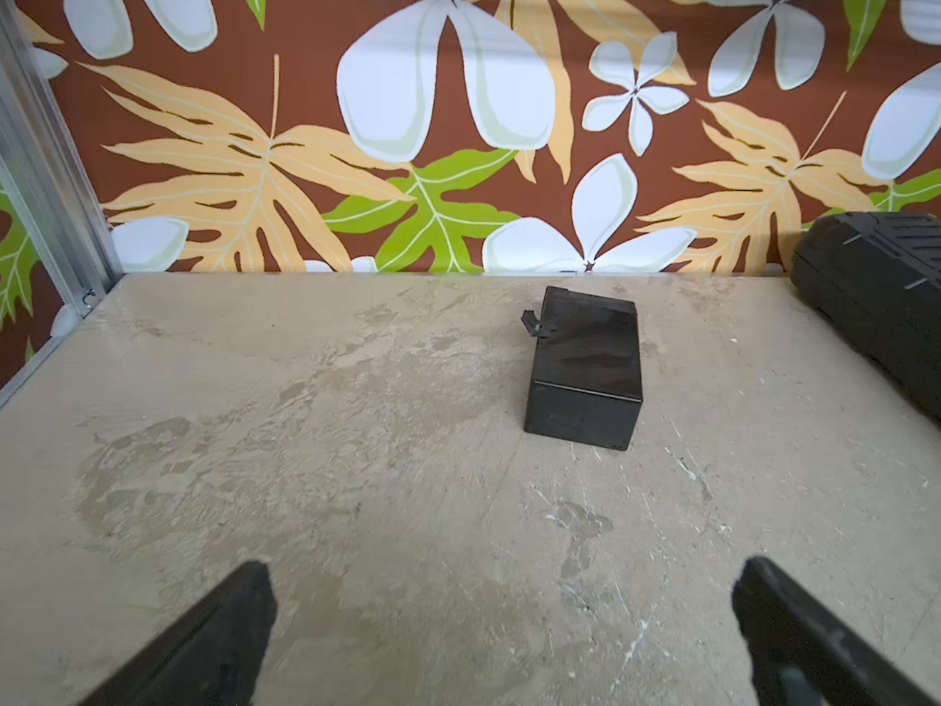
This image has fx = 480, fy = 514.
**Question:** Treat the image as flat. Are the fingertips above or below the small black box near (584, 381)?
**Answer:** below

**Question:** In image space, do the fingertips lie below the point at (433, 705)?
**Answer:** nope

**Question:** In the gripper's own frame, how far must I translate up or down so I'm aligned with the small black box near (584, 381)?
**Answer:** down 0.077 m

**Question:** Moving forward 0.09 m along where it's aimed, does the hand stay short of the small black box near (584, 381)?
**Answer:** yep

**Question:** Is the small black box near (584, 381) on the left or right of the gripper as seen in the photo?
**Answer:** right

